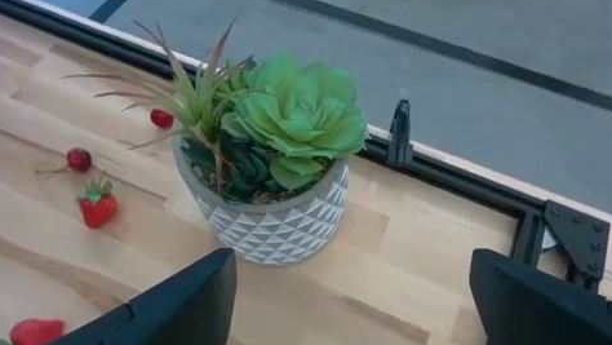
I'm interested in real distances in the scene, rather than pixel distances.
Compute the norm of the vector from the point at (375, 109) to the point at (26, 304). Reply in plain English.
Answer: Taking depth into account, the point at (375, 109) and the point at (26, 304) are 53.2 in apart.
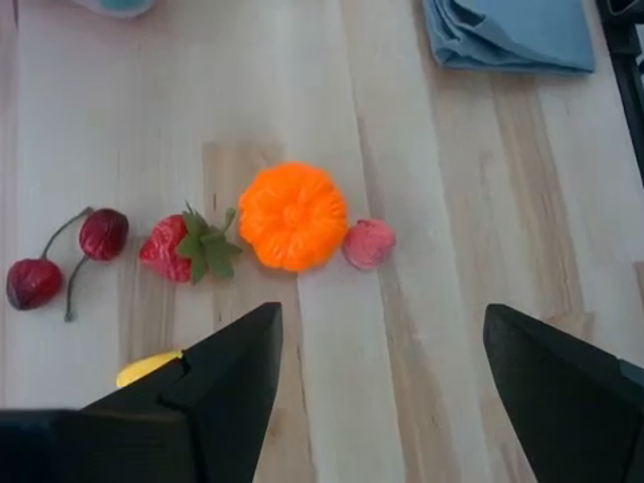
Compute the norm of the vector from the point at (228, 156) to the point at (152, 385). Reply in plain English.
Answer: Taking depth into account, the point at (228, 156) and the point at (152, 385) are 7.3 in apart.
